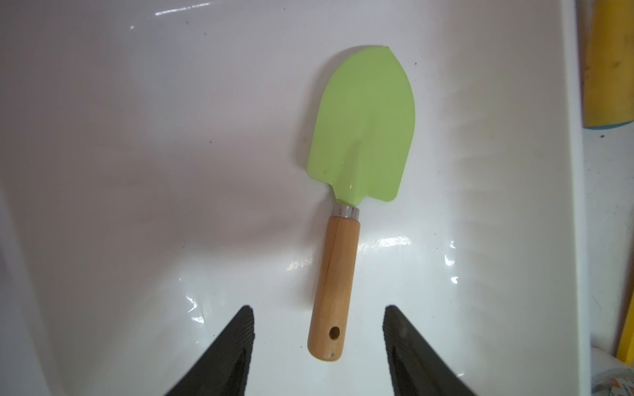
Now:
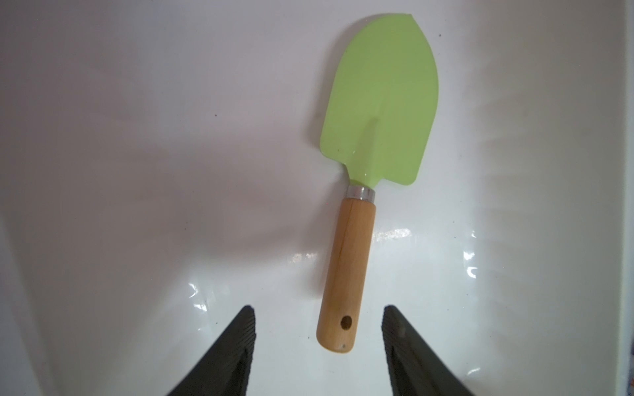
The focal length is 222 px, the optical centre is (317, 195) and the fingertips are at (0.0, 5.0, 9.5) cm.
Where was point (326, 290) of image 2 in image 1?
[315, 303]
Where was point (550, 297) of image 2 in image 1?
[522, 304]
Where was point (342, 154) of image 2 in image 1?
[328, 175]
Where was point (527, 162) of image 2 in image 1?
[495, 180]
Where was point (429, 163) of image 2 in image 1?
[410, 179]
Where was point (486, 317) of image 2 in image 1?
[469, 323]
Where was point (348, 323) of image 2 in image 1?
[336, 333]
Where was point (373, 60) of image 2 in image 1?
[355, 89]
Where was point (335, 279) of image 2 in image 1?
[324, 292]
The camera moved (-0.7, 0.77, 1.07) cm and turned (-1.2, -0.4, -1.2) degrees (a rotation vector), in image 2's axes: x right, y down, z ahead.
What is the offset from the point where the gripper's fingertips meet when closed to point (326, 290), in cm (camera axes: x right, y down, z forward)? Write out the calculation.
In image 1: (315, 303)
Lens distortion: small
Corrected for the turn = (315, 303) rotated by (1.2, 0.4, 1.2) degrees = (314, 297)
Shift in x = 314 - 326 = -12 px
Pixels from centre = 314 - 317 = -3 px
Depth = (focal length × move right - pixels from centre × move ahead) / shift = (222 × (-0.7) - (-3) × 1.07) / (-12) = (-155.4 - (-3.21)) / (-12) = -152.19 / (-12) = 12.7 cm
Right of the camera ≈ 0.5 cm
Down from the camera ≈ 5.1 cm
From the fingertips = (right, down, depth) - fingertips = (0.5, 5.1, 12.7) - (0.0, 5.0, 9.5) = (0.5, 0.1, 3.2) cm
Between the fingers? no
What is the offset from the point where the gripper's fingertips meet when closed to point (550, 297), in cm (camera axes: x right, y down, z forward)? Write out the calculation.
In image 1: (522, 304)
Lens distortion: small
Corrected for the turn = (522, 304) rotated by (1.2, 0.4, 1.2) degrees = (520, 303)
Shift in x = 520 - 550 = -30 px
Pixels from centre = 520 - 317 = 203 px
Depth = (focal length × move right - pixels from centre × move ahead) / shift = (222 × (-0.7) - 203 × 1.07) / (-30) = (-155.4 - 217.21) / (-30) = -372.61 / (-30) = 12.4 cm
Right of the camera ≈ 13.1 cm
Down from the camera ≈ 5.4 cm
From the fingertips = (right, down, depth) - fingertips = (13.1, 5.4, 12.4) - (0.0, 5.0, 9.5) = (13.1, 0.4, 2.9) cm
Between the fingers? no
